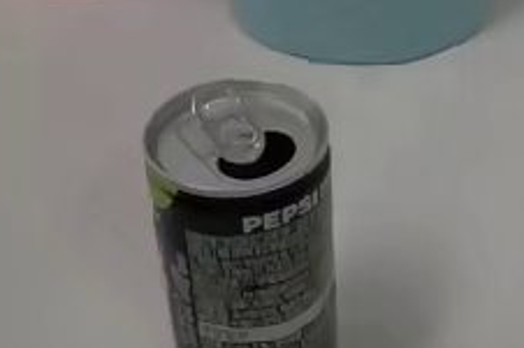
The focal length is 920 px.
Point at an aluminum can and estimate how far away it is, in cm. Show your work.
Position in the image: (242, 265)
Opposite edges: (162, 263), (331, 256)
Span in the image = √((331 - 162)² + (263 - 256)²) = 169 px
True span ≈ 4.9 cm
Depth = focal length × true span / span in the image = 920 × 4.9 / 169 = 26.7 cm
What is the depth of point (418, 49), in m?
0.469
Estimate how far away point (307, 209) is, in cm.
24.6
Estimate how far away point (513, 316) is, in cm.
32.3
